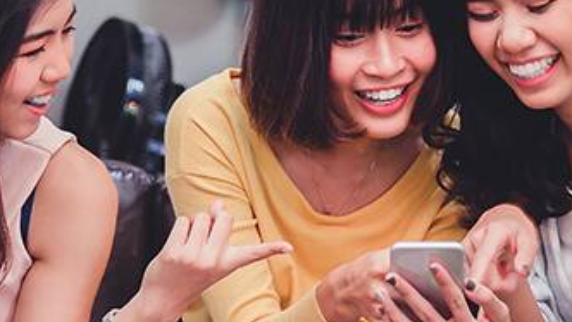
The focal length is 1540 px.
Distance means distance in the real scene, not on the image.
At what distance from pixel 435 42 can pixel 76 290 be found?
59cm

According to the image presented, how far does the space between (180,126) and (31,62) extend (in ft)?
1.39

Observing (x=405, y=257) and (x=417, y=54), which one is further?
(x=417, y=54)

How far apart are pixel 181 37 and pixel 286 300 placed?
236 centimetres

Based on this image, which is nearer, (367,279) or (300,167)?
(367,279)

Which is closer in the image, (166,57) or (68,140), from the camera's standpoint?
(68,140)

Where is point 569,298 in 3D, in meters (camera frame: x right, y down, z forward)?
(0.39, 0.19, 2.13)

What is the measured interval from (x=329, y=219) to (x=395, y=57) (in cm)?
29

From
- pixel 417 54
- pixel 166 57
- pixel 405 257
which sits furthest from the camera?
pixel 166 57

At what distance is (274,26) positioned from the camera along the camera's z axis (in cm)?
211

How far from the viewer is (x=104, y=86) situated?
3777 mm

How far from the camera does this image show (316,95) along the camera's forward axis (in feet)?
6.84

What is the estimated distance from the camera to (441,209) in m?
2.24

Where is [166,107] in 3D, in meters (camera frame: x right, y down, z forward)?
(-0.27, -0.12, 3.50)

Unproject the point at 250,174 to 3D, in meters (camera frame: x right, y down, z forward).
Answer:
(-0.05, 0.02, 2.21)

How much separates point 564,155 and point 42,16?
0.77m

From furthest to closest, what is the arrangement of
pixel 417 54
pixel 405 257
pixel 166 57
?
pixel 166 57, pixel 417 54, pixel 405 257

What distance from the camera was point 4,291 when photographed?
1956 mm

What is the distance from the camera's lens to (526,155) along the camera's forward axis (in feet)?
7.10

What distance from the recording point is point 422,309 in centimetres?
175

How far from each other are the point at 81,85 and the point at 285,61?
196cm

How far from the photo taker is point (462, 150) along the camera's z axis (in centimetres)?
219

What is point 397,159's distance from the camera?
225 cm
